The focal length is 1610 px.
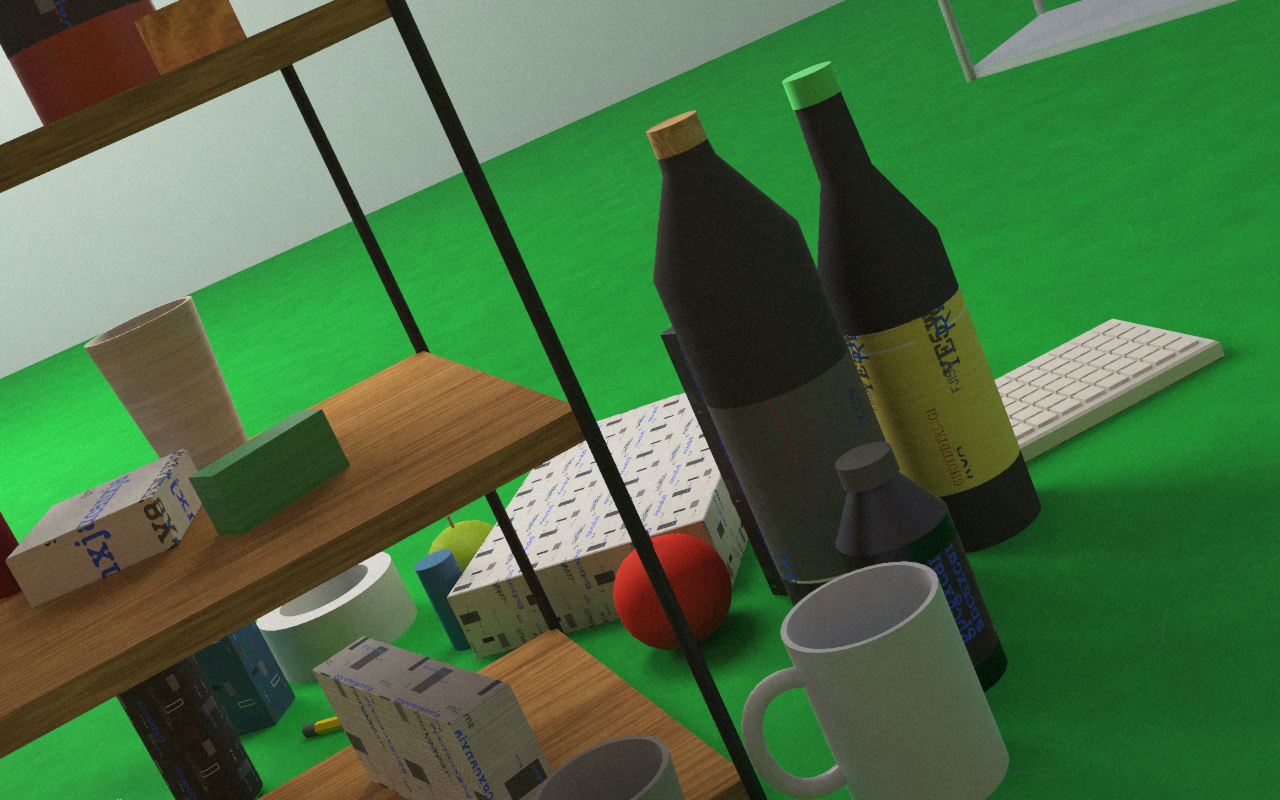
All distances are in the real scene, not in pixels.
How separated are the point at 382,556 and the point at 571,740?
0.402m

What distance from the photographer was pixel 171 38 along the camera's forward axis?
2.299 ft

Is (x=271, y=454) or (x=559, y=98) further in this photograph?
(x=559, y=98)

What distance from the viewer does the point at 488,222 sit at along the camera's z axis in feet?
2.371

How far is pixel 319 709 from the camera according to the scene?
3.836 ft

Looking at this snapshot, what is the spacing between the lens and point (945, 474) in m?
0.956

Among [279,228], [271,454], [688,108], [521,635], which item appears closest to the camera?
[271,454]

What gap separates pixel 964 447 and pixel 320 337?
6.347 ft

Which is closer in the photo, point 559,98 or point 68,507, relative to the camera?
point 68,507

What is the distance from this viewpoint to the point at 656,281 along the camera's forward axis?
897 mm

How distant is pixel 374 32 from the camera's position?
4227 mm

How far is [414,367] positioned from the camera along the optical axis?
0.992 metres

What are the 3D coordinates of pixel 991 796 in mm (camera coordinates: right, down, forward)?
(161, 181, 734)

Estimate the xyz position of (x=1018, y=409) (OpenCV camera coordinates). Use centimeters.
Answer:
(26.0, 0.7, 110.5)

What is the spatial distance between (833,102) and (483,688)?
1.253 ft

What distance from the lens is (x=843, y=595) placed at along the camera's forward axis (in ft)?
2.552

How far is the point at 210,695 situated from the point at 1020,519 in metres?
0.529

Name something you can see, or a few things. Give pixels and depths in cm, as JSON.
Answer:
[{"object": "bottle", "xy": [910, 329], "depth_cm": 92.9}]
